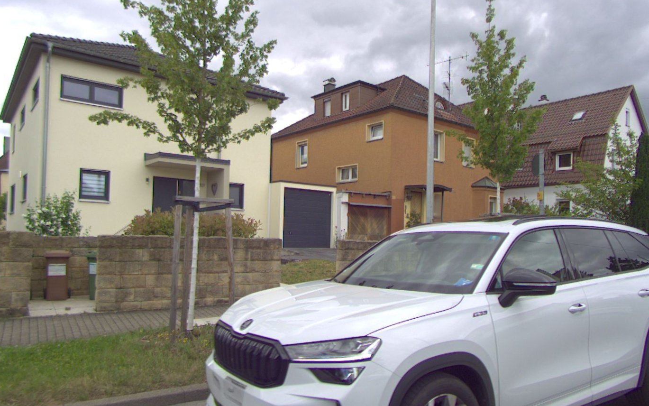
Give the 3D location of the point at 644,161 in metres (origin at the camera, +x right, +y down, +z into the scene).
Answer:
(12.79, -1.56, 19.64)

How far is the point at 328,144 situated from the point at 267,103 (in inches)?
768

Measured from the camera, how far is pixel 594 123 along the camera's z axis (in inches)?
1139

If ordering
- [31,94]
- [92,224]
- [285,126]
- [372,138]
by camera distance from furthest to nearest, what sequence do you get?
[285,126] > [372,138] > [31,94] > [92,224]

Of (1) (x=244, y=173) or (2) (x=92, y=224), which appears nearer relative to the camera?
(2) (x=92, y=224)

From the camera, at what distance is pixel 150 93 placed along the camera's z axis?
5620 millimetres

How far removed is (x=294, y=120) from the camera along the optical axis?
97.5 ft

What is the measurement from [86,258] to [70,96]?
8.26 metres

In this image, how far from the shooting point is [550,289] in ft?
10.3

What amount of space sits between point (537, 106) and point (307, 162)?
18.3 meters

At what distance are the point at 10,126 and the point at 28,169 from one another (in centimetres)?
927

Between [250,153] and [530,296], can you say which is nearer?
[530,296]

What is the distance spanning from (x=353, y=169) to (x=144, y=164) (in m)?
11.1

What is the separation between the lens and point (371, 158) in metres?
22.5

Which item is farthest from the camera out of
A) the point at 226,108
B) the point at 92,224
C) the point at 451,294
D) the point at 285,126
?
the point at 285,126

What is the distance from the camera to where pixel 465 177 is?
84.3 feet

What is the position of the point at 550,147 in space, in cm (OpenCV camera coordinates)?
(1368, -320, 2944)

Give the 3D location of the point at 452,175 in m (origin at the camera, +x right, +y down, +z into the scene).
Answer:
(6.58, -1.35, 24.84)

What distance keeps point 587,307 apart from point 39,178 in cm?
1514

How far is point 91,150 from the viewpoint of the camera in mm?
15078

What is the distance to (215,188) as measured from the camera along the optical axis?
16714 mm

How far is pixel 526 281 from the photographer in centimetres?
319

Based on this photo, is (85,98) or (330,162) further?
(330,162)
